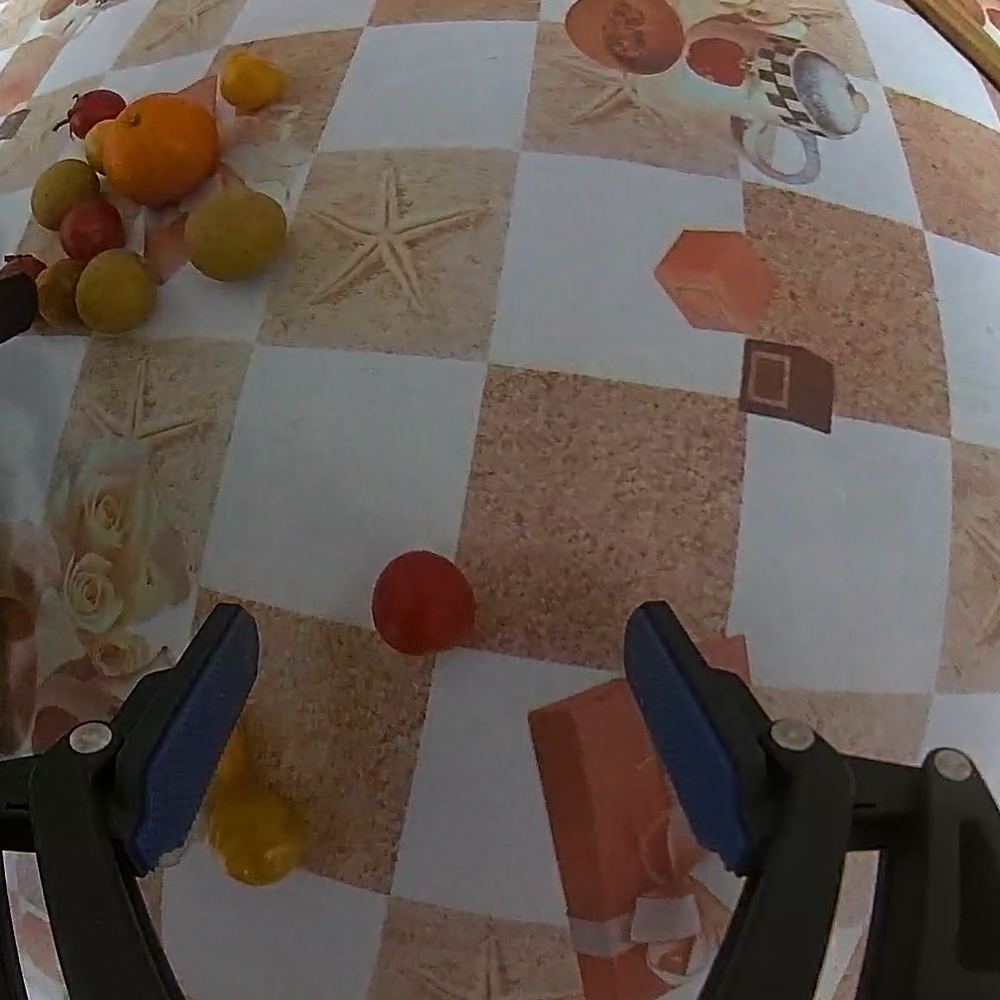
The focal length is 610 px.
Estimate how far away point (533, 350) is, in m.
0.14
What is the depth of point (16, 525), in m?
0.16
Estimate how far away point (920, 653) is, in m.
0.11
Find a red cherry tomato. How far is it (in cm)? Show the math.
Location: (423, 604)
Edges: (423, 550), (423, 653)
Apparent size = 653 - 550 = 103 px
Physical size: about 2.1 cm
Distance from the camera = focal length * physical size / apparent size = 610 * 2.1 / 103 = 12.4 cm
